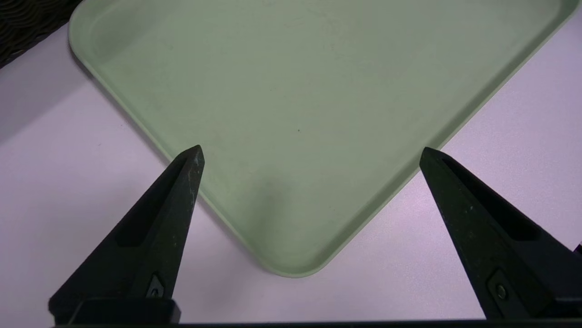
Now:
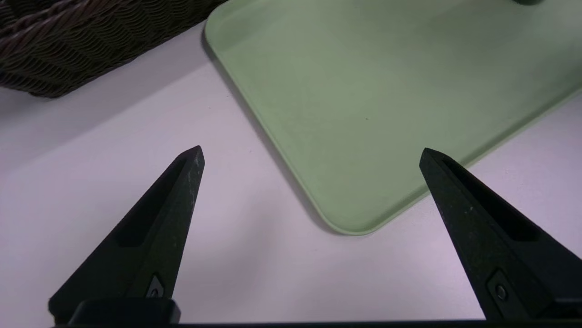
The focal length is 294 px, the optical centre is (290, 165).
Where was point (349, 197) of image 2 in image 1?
[290, 229]
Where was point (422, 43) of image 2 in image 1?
[350, 26]
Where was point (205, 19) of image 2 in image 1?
[67, 21]
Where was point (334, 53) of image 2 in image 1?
[248, 51]
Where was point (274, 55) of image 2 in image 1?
[173, 62]
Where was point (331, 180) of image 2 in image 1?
[266, 212]
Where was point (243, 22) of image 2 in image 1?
[125, 20]
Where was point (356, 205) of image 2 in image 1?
[299, 237]
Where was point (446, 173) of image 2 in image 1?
on the gripper
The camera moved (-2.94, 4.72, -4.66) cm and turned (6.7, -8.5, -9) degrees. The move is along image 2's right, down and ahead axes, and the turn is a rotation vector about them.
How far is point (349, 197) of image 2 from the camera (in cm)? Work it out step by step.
Match in image 1: (290, 229)
Lens distortion: small
Corrected for the turn = (290, 229) rotated by (-6.7, 8.5, 9) degrees = (321, 269)
Disparity in y = 269 - 197 = 72 px
Pixels from centre = 269 - 165 = 104 px
Depth = (focal length · move down - pixels from centre · move ahead) / disparity = (294 · 4.72 - 104 · (-4.66)) / 72 = (1387.68 - (-484.64)) / 72 = 1872.32 / 72 = 26.0 cm
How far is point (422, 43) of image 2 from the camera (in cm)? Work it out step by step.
Match in image 1: (350, 26)
Lens distortion: small
Corrected for the turn = (350, 26) rotated by (-6.7, 8.5, 9) degrees = (412, 75)
Disparity in y = 75 - 43 = 32 px
Pixels from centre = 75 - 165 = -90 px
Depth = (focal length · move down - pixels from centre · move ahead) / disparity = (294 · 4.72 - (-90) · (-4.66)) / 32 = (1387.68 - 419.4) / 32 = 968.28 / 32 = 30.3 cm
